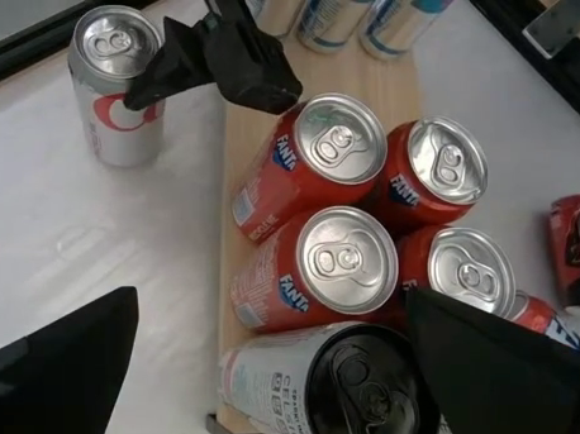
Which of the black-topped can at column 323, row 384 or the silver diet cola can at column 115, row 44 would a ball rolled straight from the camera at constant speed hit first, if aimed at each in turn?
The black-topped can.

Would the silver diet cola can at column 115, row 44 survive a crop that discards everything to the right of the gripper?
Yes.

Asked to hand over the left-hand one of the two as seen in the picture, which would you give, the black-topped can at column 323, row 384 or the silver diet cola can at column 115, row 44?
The silver diet cola can.

